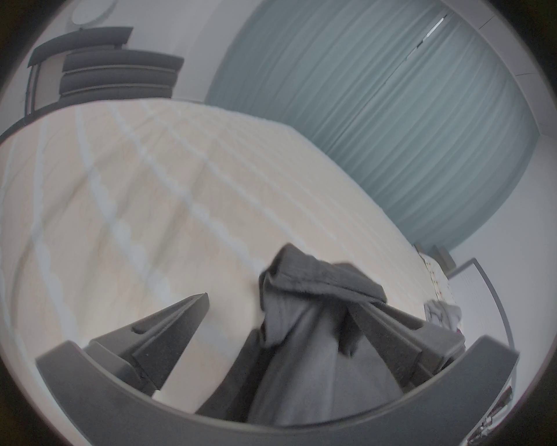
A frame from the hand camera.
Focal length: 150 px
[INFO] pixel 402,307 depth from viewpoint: 260 mm.
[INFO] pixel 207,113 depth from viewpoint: 351 mm.
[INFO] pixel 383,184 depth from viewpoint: 1139 mm.
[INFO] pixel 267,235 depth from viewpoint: 179 mm.
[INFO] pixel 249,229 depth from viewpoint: 170 mm.
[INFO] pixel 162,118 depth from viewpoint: 215 mm.
